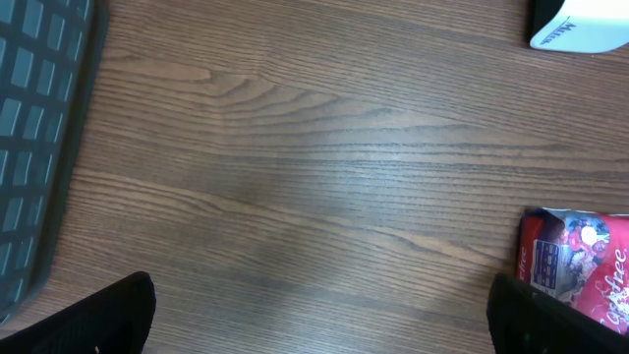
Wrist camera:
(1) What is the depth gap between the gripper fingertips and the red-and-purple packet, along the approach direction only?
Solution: approximately 13.8 centimeters
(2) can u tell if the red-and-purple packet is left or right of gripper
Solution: right
